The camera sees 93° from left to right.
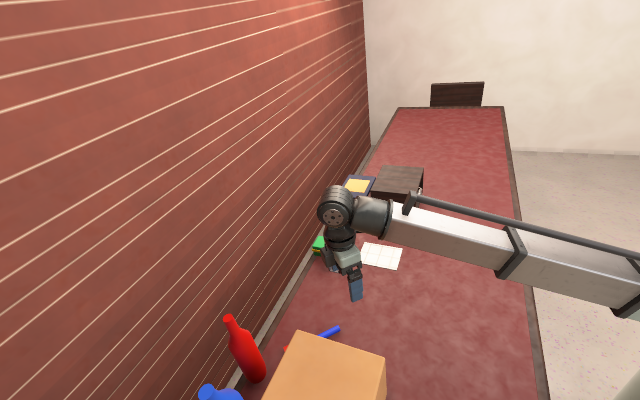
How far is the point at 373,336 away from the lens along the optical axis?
37.06 inches

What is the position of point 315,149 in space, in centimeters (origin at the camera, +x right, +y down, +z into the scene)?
(-3.5, -38.8, 232.1)

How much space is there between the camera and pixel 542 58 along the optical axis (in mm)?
2673

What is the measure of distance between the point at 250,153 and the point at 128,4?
78.2cm

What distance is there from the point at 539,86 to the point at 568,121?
45.1 cm

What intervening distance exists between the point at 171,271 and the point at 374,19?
2.978 metres

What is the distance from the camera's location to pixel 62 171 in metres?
0.845

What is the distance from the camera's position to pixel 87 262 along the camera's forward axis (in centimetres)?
93.0

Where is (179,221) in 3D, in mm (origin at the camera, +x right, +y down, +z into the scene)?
(-572, 88, 1229)

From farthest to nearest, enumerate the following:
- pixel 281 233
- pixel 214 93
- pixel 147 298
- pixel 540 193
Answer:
pixel 540 193 → pixel 281 233 → pixel 214 93 → pixel 147 298

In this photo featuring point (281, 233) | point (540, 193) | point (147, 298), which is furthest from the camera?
point (540, 193)

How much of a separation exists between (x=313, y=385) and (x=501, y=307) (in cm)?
65.7

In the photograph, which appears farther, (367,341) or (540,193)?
(540,193)

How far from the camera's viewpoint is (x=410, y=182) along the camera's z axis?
4.464 ft

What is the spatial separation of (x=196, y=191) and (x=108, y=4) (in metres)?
0.681

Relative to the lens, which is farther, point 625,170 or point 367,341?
point 625,170

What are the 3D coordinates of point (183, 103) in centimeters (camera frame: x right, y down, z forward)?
(-53.5, -37.8, 118.4)

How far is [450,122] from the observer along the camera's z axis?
217.5 centimetres

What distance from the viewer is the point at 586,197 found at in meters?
2.438

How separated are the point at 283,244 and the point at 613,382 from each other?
5.920 feet

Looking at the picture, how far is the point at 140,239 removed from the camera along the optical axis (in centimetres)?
108.2

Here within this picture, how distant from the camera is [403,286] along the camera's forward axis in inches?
42.42

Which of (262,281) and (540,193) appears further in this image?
(540,193)
